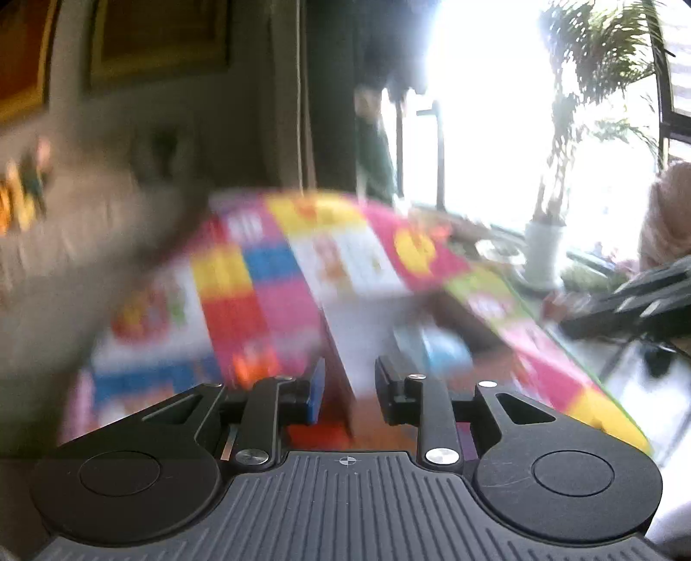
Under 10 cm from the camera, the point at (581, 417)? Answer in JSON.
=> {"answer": false}
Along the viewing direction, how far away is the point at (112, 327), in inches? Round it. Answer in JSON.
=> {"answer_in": 17}
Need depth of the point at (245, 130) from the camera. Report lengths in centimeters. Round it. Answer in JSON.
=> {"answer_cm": 125}
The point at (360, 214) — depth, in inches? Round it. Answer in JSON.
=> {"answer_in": 30}
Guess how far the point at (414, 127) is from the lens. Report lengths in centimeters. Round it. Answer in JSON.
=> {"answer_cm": 297}
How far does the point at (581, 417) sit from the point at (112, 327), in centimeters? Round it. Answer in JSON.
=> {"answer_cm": 69}
